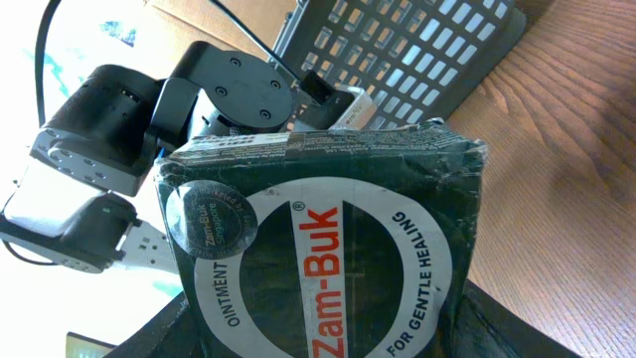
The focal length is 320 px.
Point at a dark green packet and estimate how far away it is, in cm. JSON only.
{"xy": [321, 219], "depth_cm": 6.1}
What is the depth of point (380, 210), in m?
0.06
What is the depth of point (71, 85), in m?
0.95
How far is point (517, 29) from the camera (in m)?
0.42
